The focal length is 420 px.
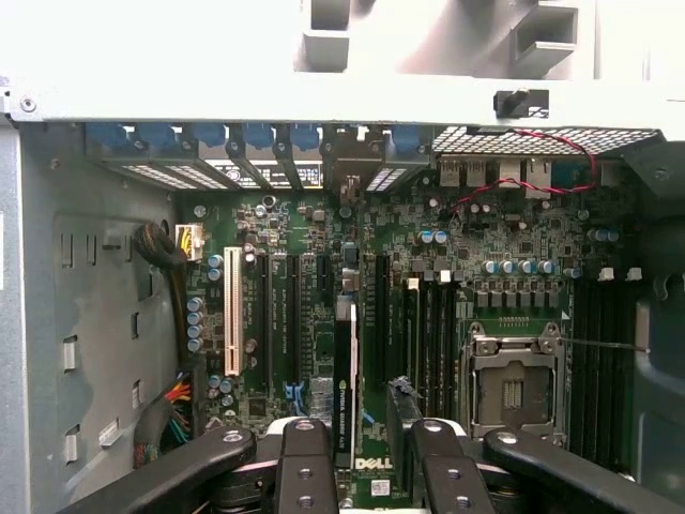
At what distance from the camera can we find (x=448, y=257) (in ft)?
0.97

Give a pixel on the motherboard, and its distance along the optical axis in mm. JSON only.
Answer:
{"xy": [321, 245], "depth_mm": 294}

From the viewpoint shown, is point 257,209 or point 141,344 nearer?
point 141,344

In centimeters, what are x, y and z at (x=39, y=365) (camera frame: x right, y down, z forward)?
(-11.2, 3.9, 15.5)

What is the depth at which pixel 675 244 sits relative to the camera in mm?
270

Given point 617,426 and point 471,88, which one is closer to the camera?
point 471,88

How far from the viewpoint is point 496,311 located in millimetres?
300

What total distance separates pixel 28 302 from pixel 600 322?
0.34 meters

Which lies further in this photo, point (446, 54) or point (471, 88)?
point (446, 54)

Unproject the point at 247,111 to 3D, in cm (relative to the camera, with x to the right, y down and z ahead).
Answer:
(-3.2, -5.1, 14.1)

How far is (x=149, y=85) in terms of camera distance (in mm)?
139

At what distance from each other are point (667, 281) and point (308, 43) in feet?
0.94

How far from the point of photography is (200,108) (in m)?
0.14

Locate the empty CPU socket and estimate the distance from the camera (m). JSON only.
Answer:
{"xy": [515, 386], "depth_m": 0.300}

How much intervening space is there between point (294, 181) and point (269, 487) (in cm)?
18.9

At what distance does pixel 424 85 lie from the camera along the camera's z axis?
5.62 inches

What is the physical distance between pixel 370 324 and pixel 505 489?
0.20m

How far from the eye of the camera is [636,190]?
0.984 ft

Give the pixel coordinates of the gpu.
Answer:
[345,375]

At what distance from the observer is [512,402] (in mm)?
300
